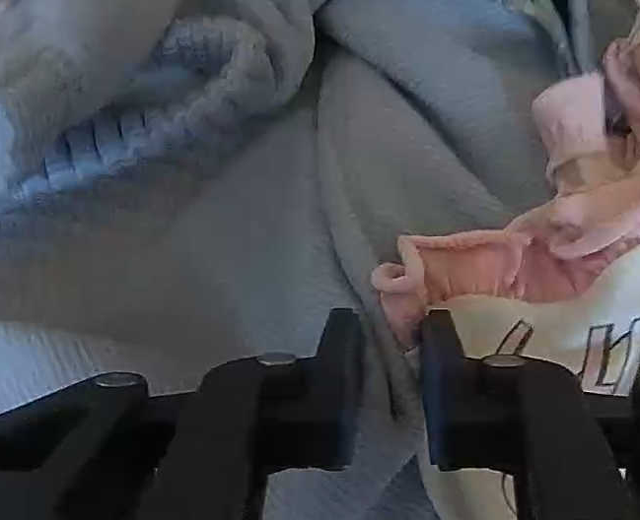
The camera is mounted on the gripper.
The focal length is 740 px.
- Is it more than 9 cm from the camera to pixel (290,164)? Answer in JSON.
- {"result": true}
